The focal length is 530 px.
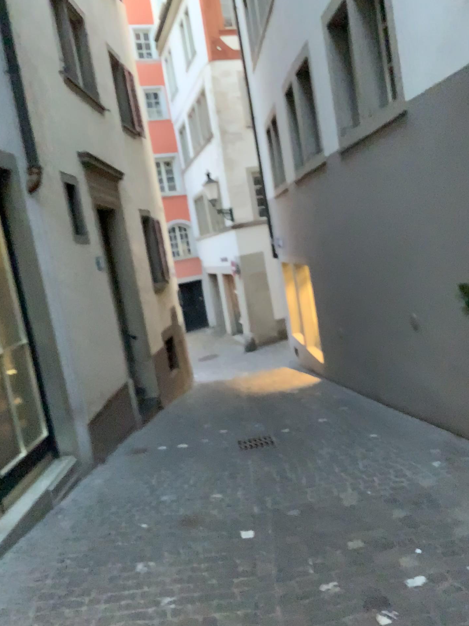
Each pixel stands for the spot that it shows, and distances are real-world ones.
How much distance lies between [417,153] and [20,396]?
382 cm

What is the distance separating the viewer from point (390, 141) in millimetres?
4693

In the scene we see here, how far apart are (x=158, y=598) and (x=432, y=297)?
316cm

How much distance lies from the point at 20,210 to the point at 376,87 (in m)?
3.35

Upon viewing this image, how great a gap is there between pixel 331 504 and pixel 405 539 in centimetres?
72

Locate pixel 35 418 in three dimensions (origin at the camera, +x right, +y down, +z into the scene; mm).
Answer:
(-1751, 924, 4676)

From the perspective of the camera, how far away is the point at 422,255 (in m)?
4.51

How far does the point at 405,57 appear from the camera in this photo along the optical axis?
421cm

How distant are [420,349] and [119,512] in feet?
9.68

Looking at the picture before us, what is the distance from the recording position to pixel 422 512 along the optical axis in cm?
316

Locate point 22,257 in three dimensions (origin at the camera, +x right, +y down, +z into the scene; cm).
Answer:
(-186, -49, 467)

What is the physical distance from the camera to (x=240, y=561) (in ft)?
9.65

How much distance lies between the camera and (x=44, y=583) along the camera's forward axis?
2.97 m

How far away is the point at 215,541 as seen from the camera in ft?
10.6

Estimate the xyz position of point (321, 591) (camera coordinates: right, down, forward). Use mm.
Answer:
(410, 1308, 2514)

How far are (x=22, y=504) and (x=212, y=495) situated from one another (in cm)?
144

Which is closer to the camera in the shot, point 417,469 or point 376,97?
point 417,469

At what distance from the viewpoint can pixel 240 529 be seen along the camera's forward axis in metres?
3.38

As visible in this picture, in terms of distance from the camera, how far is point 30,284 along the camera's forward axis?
15.5ft
